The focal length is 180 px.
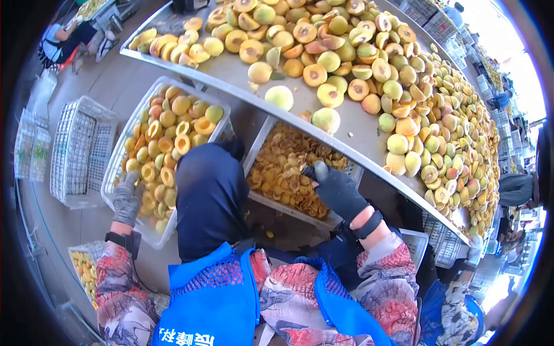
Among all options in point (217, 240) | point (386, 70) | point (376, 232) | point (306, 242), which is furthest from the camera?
point (306, 242)

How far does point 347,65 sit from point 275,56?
0.617 ft

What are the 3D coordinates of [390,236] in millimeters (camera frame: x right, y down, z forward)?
(214, 136, 276)

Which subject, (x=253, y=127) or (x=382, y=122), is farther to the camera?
(x=253, y=127)

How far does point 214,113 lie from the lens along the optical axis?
49.9cm

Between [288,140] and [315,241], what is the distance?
1.547 feet

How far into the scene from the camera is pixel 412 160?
0.371m

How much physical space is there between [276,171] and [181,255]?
0.362 m

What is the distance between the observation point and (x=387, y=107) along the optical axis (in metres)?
0.398

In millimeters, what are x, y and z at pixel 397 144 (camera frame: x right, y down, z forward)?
(307, -56, 387)

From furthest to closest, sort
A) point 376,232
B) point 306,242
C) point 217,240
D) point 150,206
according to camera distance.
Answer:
point 306,242 > point 150,206 > point 217,240 > point 376,232

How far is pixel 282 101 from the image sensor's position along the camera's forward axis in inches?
14.66

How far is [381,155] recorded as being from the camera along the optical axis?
0.422 meters

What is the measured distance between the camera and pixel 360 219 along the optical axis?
299 mm

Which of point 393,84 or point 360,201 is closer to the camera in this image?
point 360,201

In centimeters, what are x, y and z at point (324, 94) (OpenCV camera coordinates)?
(10.3, -16.7, 38.0)

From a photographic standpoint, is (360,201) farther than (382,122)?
No

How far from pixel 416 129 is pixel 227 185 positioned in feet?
1.669

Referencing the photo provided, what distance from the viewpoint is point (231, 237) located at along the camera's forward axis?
0.345 metres

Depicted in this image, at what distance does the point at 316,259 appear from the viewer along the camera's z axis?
1.013ft

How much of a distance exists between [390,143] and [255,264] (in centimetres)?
43.0

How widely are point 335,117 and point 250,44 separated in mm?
284

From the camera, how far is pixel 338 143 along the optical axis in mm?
353
